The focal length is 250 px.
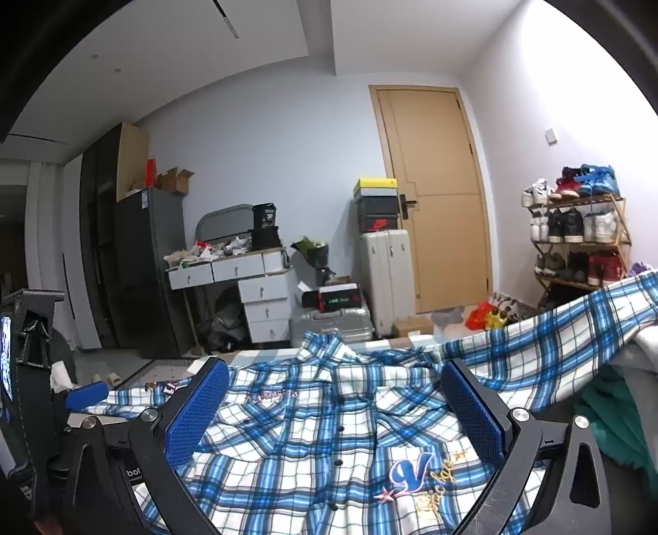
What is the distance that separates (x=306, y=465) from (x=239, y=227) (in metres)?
1.868

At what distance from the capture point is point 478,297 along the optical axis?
2029 millimetres

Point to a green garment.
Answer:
(609,412)

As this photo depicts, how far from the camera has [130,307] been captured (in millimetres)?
1596

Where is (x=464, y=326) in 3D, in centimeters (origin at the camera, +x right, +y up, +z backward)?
(90.8, -29.5, -162.0)

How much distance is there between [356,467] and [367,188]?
1.513 meters

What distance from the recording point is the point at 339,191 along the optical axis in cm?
188.8

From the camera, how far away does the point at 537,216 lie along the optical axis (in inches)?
41.68

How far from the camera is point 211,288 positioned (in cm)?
198.3

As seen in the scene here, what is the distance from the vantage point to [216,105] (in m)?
1.737

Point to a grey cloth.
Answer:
(646,354)

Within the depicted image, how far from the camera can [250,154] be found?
1.830 metres

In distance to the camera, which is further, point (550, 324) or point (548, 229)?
point (548, 229)

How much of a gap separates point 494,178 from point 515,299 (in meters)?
1.042

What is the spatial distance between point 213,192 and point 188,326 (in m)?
1.134

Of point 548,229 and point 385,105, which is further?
point 385,105

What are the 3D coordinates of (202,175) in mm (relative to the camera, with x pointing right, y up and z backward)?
(-1169, 958, -1853)

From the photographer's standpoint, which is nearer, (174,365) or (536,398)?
(536,398)

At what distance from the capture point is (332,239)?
1.952m
